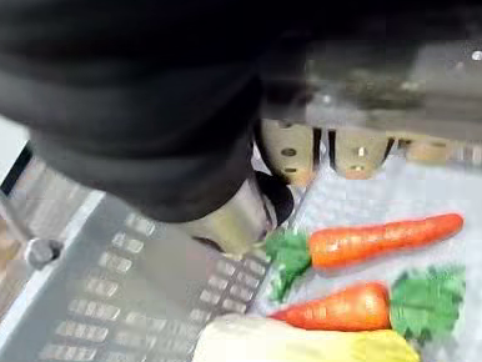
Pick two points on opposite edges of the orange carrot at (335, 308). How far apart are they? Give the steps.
True size ≈ 9.9 cm
Edge pixels: (276, 312), (387, 305)
Size in the image = √((387 − 276)² + (312 − 305)²) = 111 px
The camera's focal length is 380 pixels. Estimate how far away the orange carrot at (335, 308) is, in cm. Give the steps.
Distance = focal length × true size / size in the image = 380 × 9.9 / 111 = 33.9 cm
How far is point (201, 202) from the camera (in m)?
0.081
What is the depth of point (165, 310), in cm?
30.1
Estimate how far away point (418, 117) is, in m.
0.068
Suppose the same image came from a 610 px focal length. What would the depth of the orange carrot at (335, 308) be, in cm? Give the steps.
Distance = focal length × true size / size in the image = 610 × 9.9 / 111 = 54.4 cm
